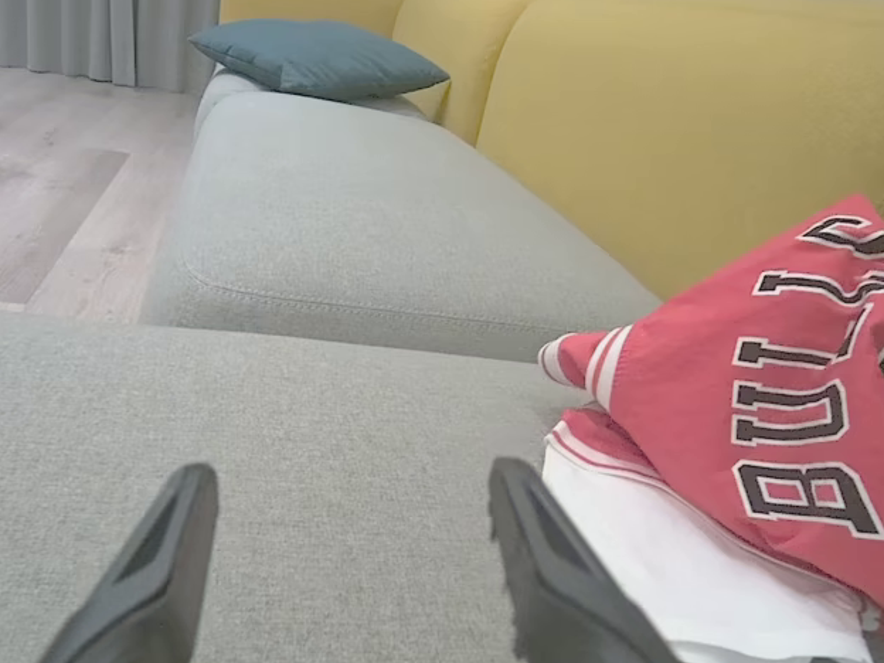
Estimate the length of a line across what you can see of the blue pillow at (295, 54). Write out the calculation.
Physical size ≈ 64.3 cm
Opposite edges: (192, 38), (448, 78)
Size in pixels = √((448 - 192)² + (78 - 38)²) = 259 px
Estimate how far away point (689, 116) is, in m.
0.833
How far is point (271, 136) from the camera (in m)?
1.025
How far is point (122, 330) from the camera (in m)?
0.435
